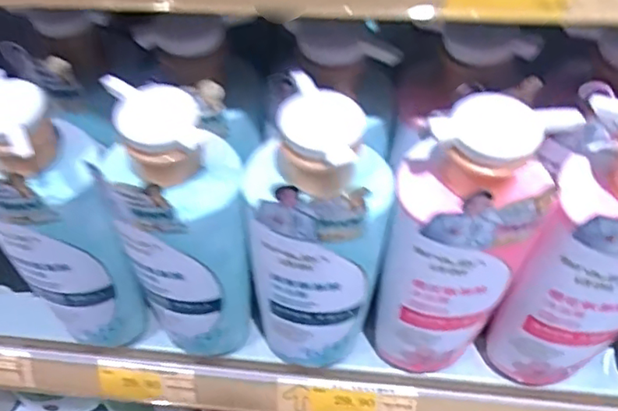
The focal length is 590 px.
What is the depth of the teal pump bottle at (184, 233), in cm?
39.2
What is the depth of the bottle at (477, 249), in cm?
37.4
